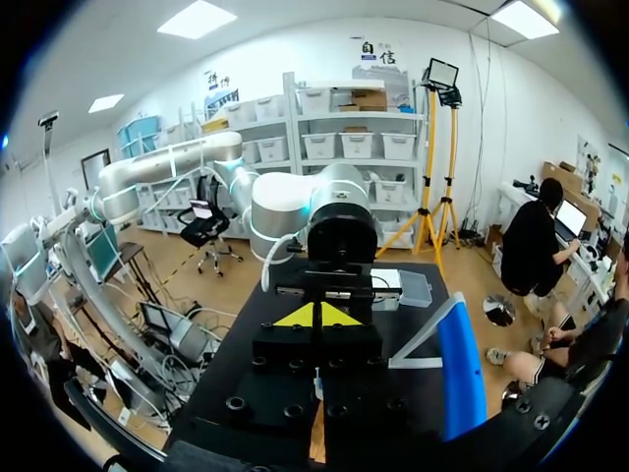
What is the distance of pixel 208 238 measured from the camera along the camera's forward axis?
1.72 meters

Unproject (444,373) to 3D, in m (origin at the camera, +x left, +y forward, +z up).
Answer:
(-0.192, 0.214, -0.218)

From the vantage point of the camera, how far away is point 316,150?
1.74 meters

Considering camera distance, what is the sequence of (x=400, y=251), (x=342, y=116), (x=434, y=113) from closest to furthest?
(x=434, y=113)
(x=342, y=116)
(x=400, y=251)

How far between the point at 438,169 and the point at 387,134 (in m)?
0.89

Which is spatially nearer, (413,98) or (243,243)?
(413,98)

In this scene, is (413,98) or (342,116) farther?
(413,98)

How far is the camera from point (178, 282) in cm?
184.3

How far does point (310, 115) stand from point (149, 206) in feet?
10.41

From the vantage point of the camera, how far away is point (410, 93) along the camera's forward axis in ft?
5.52

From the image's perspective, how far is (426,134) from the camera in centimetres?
147.6

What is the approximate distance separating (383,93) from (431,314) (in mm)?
1865

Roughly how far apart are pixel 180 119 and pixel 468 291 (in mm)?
3544

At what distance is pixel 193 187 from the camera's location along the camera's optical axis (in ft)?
7.24

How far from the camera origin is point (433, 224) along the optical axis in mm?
2191

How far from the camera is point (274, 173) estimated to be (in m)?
0.36

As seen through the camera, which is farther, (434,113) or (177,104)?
(177,104)

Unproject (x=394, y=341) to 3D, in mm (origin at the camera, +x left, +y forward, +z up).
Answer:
(-208, 482, -307)

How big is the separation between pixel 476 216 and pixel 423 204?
1.18 meters

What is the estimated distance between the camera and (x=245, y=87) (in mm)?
1991

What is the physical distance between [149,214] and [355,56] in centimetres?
405.0

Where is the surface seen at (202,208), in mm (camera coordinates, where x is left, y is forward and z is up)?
(1141, 1820, 203)

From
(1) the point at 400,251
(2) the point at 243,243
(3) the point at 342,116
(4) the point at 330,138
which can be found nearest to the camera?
(3) the point at 342,116
